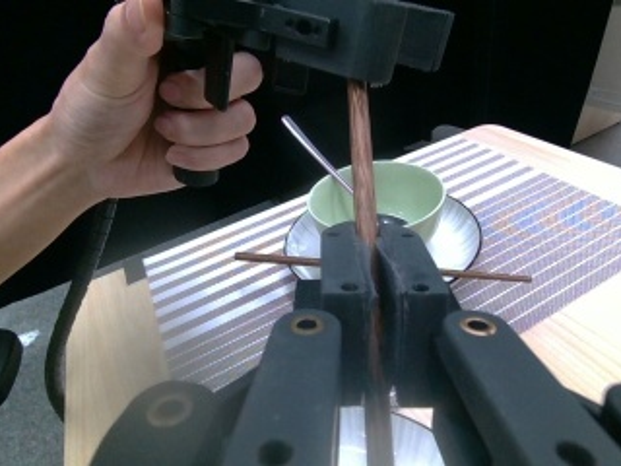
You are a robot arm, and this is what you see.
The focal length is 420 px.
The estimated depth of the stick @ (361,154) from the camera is 10.6 centimetres.
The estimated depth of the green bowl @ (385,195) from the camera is 42.0 centimetres.
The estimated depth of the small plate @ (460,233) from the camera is 39.1 centimetres.
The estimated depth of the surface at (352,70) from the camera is 13.0 centimetres.
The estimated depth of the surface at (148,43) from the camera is 17.5 centimetres.
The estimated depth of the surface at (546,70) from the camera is 130.5 centimetres.
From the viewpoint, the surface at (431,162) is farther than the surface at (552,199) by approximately 10.9 centimetres.
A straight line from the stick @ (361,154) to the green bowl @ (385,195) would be 32.1 centimetres long.
